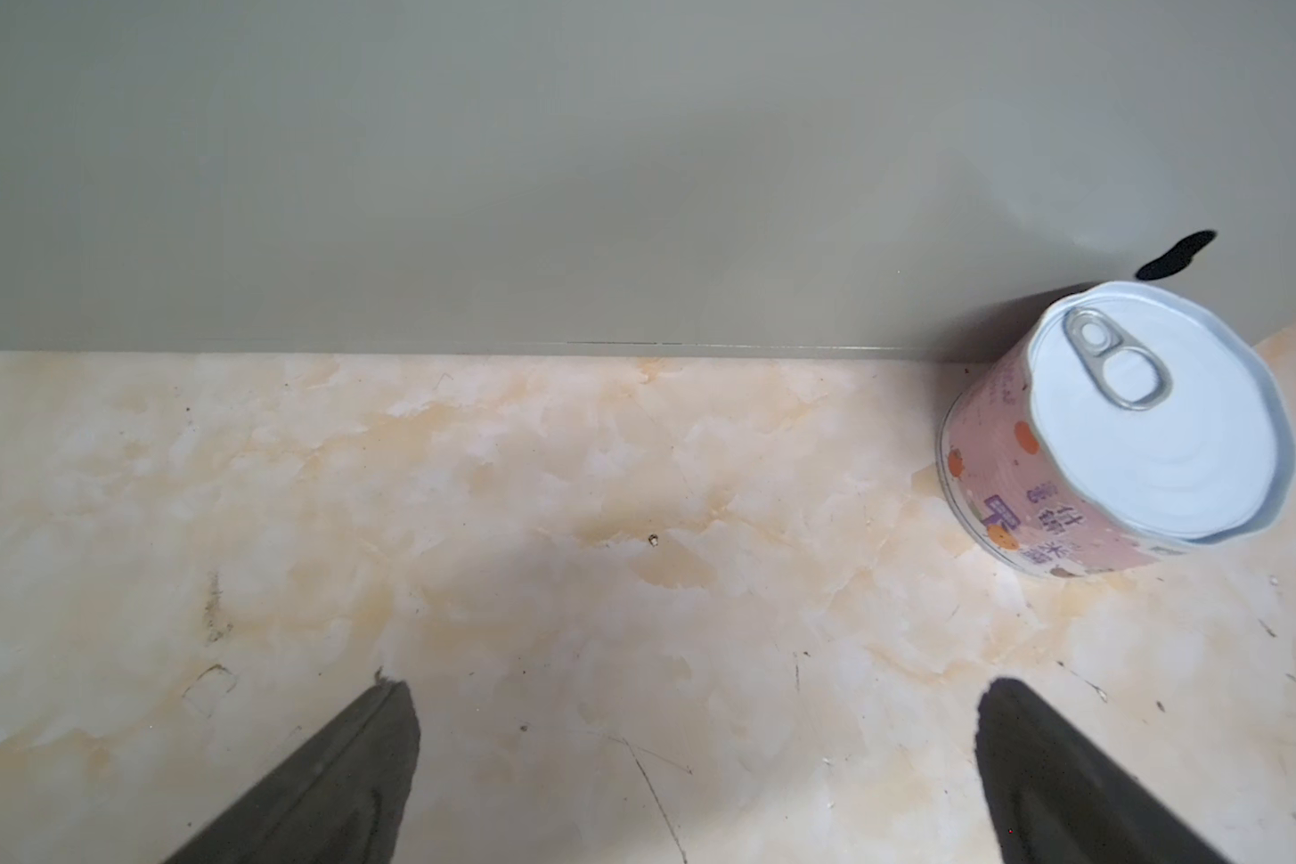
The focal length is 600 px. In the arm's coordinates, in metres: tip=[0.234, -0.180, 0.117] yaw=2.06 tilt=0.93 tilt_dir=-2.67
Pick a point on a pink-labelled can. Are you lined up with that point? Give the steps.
Pink-labelled can: at (1116, 444)
Where the gripper would land, going straight down: (677, 713)
Offset right in the image ≈ 0.120 m
Offset up in the image ≈ 0.062 m
Image right, in the arm's axes = (cos(yaw), sin(yaw)) = (cos(2.06), sin(2.06)) = (-0.470, 0.883)
Image up, in the arm's axes = (-sin(yaw), cos(yaw)) = (-0.883, -0.470)
Move = offset right · image right + offset up · image up = 0.120 · (-0.470, 0.883) + 0.062 · (-0.883, -0.470) = (-0.111, 0.077) m
Target = tip + move = (0.234, -0.180) + (-0.111, 0.077) = (0.123, -0.103) m
Distance to move = √((-0.111)² + 0.077²) = 0.135 m
Lined up (within 0.02 m)? 0.135 ≥ 0.02, so no
